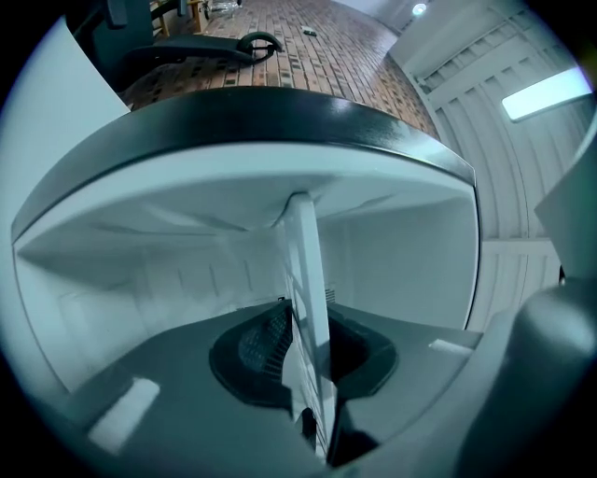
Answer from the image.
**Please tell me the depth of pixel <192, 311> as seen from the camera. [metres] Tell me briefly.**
Maybe 0.171 meters.

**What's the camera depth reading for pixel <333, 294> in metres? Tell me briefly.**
It's 0.255 meters away.

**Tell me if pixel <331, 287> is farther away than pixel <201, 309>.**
Yes.

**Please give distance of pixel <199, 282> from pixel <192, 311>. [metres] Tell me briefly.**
Best guess: 0.052 meters.

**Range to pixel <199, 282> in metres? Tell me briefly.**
0.175 meters or so.

